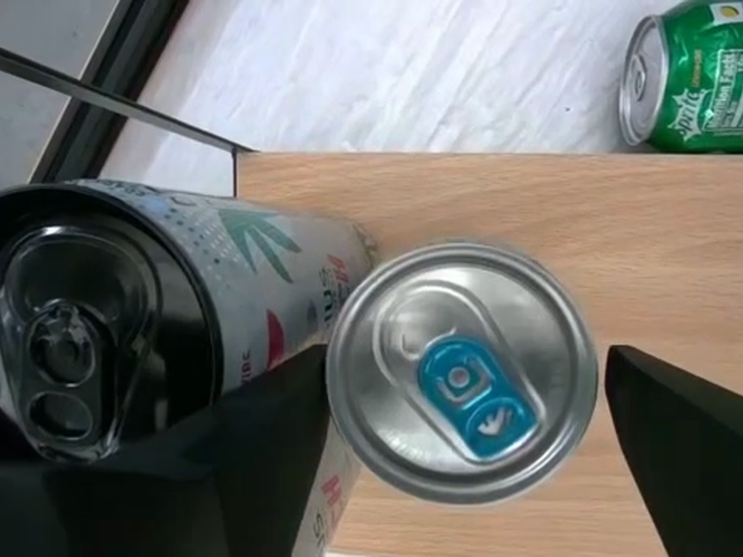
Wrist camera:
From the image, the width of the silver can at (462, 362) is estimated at 5.1 centimeters.
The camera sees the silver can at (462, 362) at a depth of 9.5 centimeters.
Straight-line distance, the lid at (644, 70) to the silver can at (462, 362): 18.4 centimeters.
